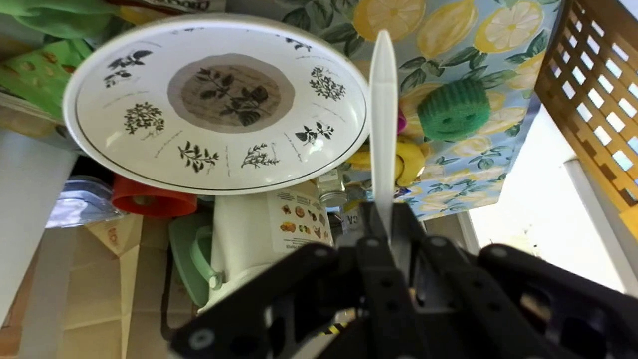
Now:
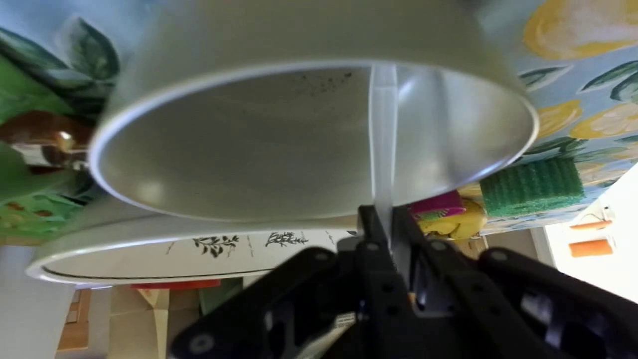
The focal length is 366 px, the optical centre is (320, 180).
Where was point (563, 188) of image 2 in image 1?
[475, 98]
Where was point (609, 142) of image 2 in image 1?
[502, 62]
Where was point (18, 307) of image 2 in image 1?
[15, 184]
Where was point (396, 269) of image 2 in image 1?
on the gripper
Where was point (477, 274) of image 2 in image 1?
on the gripper
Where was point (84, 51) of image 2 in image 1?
out of view
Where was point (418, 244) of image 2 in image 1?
on the gripper
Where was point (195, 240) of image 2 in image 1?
[181, 151]
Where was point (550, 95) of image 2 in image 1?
out of view
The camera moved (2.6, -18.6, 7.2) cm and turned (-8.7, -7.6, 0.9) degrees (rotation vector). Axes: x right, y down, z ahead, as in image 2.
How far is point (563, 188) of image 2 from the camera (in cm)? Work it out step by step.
Match in image 1: (475, 98)
Lens distortion: small
Corrected for the turn = (475, 98) rotated by (8.7, 7.6, -0.9) degrees = (544, 26)
Shift in y = 26 - 188 = -162 px
Pixels from centre = 26 - 180 = -154 px
Depth = (focal length * move down - pixels from centre * move ahead) / shift = (366 * (-18.6) - (-154) * 7.2) / (-162) = (-6807.6 - (-1108.8)) / (-162) = -5698.8 / (-162) = 35.2 cm
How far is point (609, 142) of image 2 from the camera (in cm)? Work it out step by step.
Match in image 1: (502, 62)
Lens distortion: small
Corrected for the turn = (502, 62) rotated by (8.7, 7.6, -0.9) degrees = (580, -20)
Shift in y = -20 - 142 = -162 px
Pixels from centre = -20 - 180 = -200 px
Depth = (focal length * move down - pixels from centre * move ahead) / shift = (366 * (-18.6) - (-200) * 7.2) / (-162) = (-6807.6 - (-1440)) / (-162) = -5367.6 / (-162) = 33.1 cm
